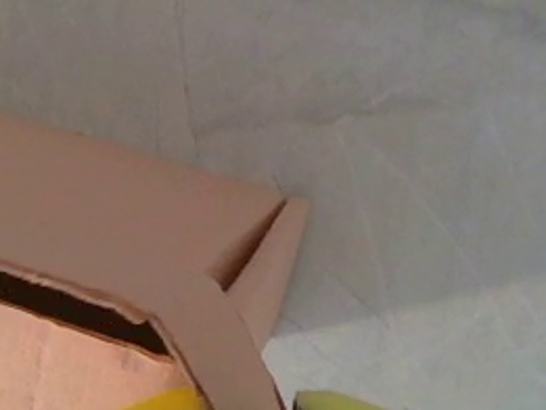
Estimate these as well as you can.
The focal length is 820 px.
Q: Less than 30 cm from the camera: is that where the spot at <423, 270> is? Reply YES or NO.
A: YES.
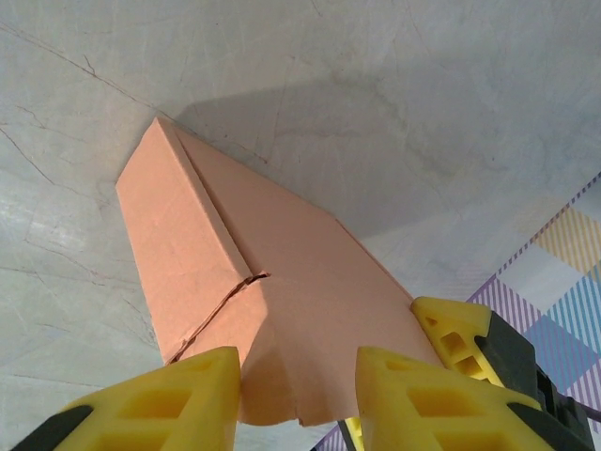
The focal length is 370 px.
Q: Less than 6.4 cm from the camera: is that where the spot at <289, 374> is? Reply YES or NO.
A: NO.
